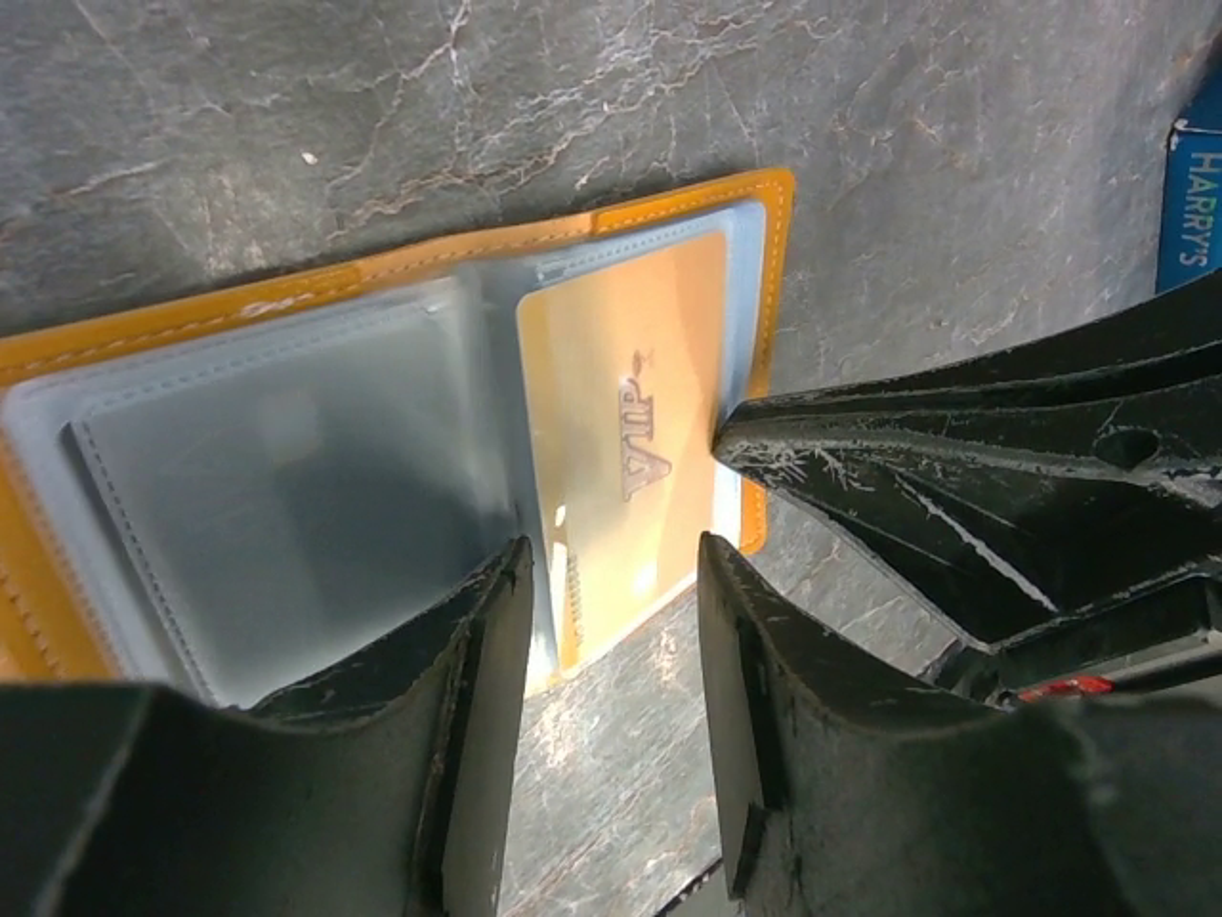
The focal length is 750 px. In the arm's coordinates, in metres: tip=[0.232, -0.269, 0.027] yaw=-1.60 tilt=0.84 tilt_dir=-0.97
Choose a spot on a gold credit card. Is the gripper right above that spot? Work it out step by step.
Gold credit card: pixel (621, 342)
Where the gripper would land: (569, 535)
Gap right in the picture ≈ 0.014 m
Gap up in the picture ≈ 0.039 m
Picture right, in the arm's axes = (cos(yaw), sin(yaw)) = (cos(-1.60), sin(-1.60)) = (-0.029, -1.000)
Picture up, in the arm's axes = (-sin(yaw), cos(yaw)) = (1.000, -0.029)
Move = gap right · picture right + gap up · picture up = 0.014 · (-0.029, -1.000) + 0.039 · (1.000, -0.029) = (0.039, -0.015) m
Target = tip + move = (0.232, -0.269) + (0.039, -0.015) = (0.271, -0.284) m
Distance to move = √(0.039² + (-0.015)²) = 0.042 m
Lined up (within 0.02 m)? 0.042 ≥ 0.02, so no
